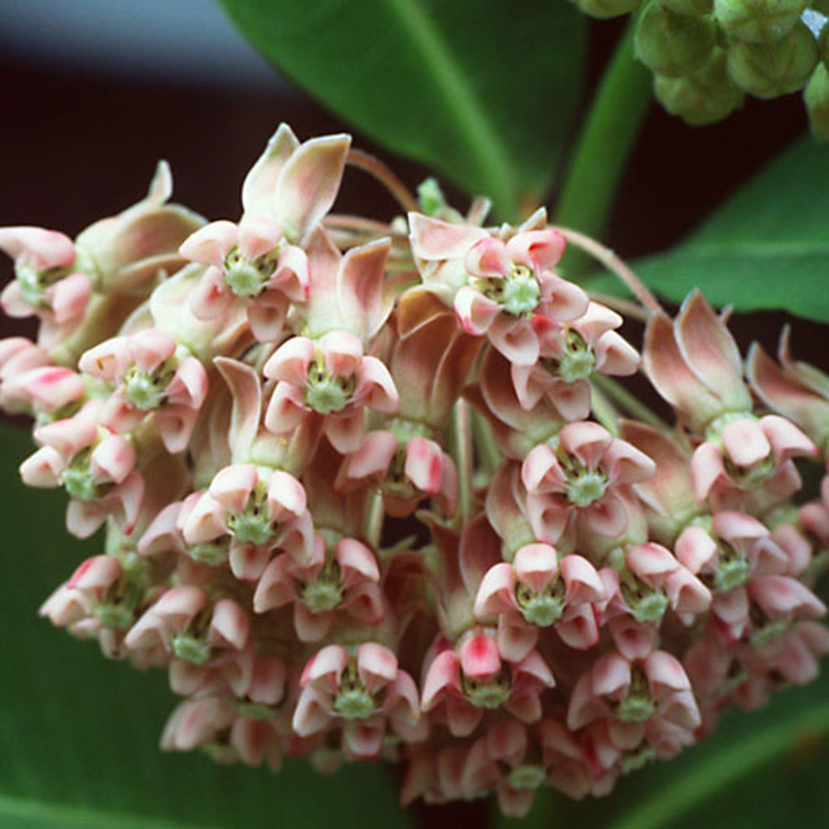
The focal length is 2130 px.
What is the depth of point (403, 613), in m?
0.148
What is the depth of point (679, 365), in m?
0.145
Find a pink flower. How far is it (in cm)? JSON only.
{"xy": [269, 233], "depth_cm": 13.6}
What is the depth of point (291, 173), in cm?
14.0
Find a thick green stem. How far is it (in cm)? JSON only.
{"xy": [604, 145], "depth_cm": 17.3}
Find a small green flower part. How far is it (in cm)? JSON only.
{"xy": [701, 92], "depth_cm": 15.1}
